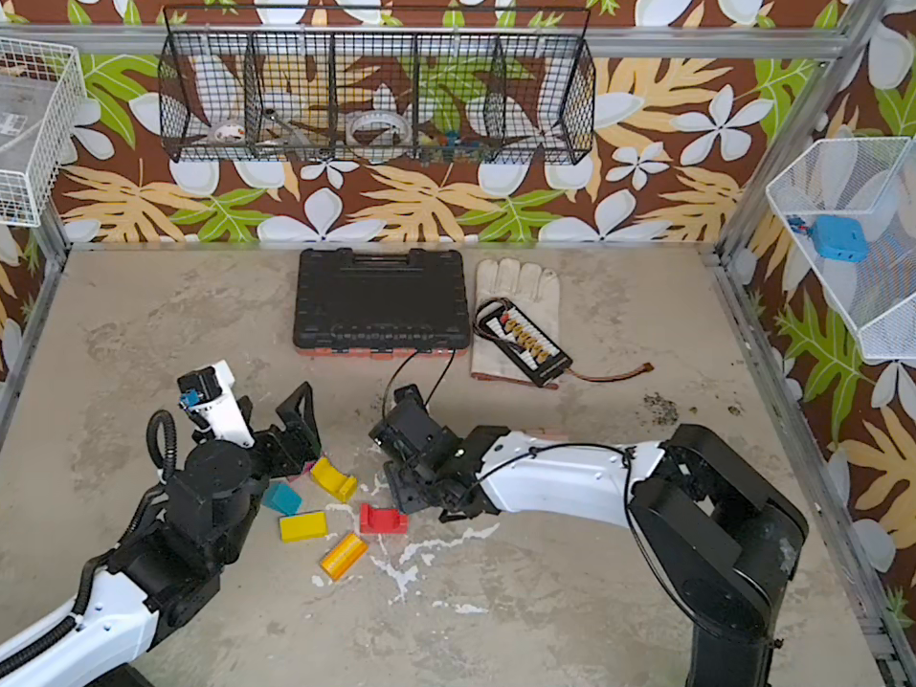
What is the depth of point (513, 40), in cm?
93.4
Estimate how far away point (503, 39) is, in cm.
92.5
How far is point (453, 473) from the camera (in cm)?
68.0
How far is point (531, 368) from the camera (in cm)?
103.8
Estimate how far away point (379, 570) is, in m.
0.877
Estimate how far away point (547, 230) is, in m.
1.248
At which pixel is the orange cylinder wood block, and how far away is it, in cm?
(341, 560), 87.6 cm
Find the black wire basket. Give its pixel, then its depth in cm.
(281, 84), 99.4 cm
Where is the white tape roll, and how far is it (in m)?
(365, 126), 0.999 m
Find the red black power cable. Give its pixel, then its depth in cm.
(647, 365), 106.8 cm
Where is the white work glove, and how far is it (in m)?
(535, 292), 1.149 m
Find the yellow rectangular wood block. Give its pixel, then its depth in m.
(313, 525), 0.906 m
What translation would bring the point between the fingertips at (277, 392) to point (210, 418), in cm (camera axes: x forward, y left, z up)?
-11.0, 5.3, -1.3
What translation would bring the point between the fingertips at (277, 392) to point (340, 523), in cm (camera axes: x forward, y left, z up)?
11.4, -6.9, -18.2
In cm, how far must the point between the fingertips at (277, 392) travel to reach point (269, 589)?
26.0
